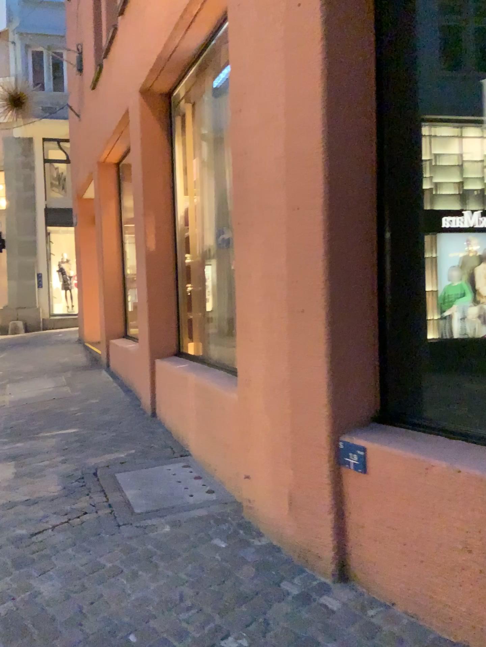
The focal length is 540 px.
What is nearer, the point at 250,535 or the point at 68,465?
the point at 250,535

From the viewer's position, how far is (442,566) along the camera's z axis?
1.93 m

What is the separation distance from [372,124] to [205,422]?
2.31 m

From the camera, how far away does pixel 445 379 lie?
2.22 meters

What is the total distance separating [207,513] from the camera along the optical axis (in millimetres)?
3100

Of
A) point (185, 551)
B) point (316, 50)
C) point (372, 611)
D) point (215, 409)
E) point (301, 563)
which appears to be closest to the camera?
point (372, 611)

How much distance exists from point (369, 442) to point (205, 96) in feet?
12.0

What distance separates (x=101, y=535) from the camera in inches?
113

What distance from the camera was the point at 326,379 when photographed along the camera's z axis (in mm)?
2309

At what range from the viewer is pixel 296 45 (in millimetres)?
2348

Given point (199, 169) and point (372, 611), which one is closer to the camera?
point (372, 611)

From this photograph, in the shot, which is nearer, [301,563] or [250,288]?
[301,563]

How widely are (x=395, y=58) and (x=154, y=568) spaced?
100 inches

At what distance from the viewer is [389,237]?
7.85ft

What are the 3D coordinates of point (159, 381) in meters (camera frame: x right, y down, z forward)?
(-0.77, 0.61, 4.99)

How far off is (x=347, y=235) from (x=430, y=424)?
88 cm

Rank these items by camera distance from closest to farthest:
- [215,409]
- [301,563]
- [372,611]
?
[372,611]
[301,563]
[215,409]

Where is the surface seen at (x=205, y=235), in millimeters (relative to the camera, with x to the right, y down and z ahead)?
(-333, -735, 4844)

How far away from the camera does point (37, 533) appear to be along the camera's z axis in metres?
2.95

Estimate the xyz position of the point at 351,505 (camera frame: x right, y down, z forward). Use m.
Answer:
(0.47, 0.81, 2.28)

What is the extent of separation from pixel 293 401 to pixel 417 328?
2.08 ft

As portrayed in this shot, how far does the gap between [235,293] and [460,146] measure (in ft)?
4.49

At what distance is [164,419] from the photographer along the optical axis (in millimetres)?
4879
